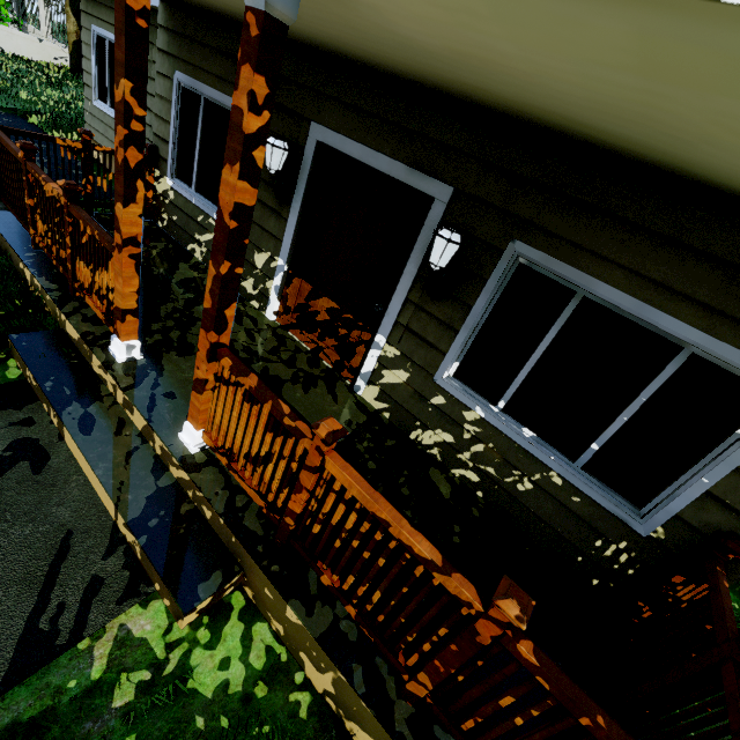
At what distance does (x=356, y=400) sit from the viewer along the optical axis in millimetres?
4031

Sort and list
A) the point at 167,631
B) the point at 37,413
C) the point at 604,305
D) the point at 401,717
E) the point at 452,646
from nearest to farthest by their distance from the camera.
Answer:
1. the point at 452,646
2. the point at 401,717
3. the point at 167,631
4. the point at 604,305
5. the point at 37,413

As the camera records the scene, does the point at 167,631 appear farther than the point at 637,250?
No

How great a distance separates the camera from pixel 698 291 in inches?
89.1

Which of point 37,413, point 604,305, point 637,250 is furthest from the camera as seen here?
point 37,413

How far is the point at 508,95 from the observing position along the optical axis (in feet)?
6.77

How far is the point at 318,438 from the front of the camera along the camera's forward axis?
1.94 m

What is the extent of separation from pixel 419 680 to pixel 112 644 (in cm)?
171

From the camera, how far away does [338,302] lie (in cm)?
412

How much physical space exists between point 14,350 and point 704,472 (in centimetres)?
550

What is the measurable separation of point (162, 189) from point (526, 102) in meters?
5.50

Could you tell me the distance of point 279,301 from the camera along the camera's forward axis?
4.65 m

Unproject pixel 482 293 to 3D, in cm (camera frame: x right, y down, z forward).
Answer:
(93, -63, 305)

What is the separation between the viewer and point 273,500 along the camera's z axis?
2695 millimetres

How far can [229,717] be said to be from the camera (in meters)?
1.97

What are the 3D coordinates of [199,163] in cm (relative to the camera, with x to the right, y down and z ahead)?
(-231, -280, 501)

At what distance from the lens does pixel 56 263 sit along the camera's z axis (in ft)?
12.6

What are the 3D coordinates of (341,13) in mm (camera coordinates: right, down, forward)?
(-146, -1839, 1907)

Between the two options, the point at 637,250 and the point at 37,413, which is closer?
the point at 637,250

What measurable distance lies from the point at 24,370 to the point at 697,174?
16.4 ft

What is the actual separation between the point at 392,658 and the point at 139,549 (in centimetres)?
170

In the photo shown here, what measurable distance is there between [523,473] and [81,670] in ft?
10.5

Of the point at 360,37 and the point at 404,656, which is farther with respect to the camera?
the point at 360,37
